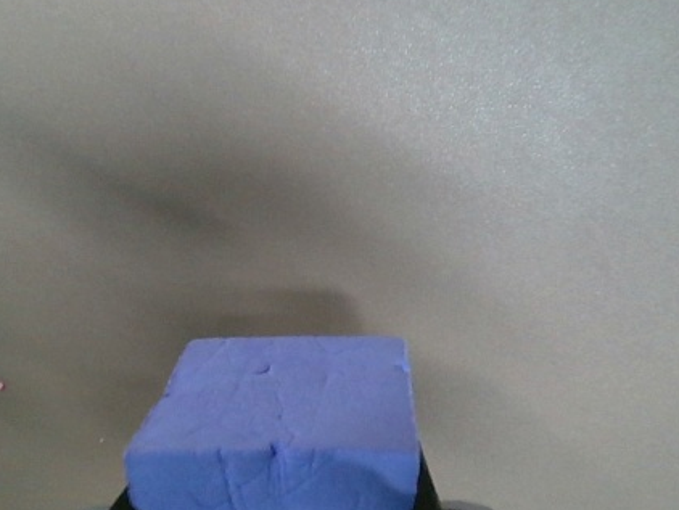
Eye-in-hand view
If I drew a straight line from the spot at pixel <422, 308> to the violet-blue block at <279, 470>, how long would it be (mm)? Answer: ~98 millimeters
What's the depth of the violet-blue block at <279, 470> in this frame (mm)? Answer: ~135 millimeters
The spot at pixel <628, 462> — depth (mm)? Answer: ~230 millimeters
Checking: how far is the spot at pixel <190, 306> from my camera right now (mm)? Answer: ~222 millimeters
